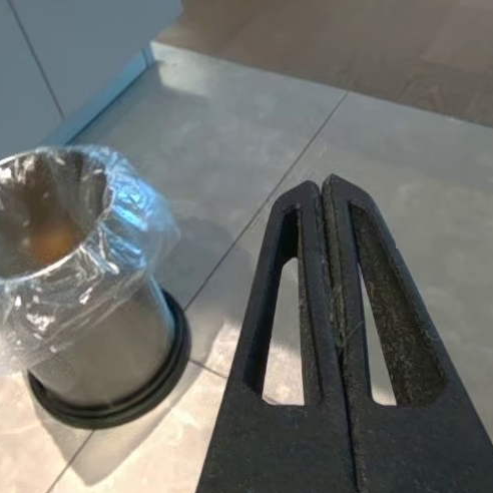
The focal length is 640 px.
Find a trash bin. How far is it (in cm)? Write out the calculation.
Location: (55, 230)
Endpoints: (25, 153), (111, 425)
Span in pixels = sqrt((111 - 25)^2 + (425 - 153)^2) = 285 px
Actual span ≈ 35.1 cm
Depth = focal length * actual span / span in pixels = 640 * 35.1 / 285 = 78.8 cm
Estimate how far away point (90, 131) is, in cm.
117.9
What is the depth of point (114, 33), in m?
1.083
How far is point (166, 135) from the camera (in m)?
1.147
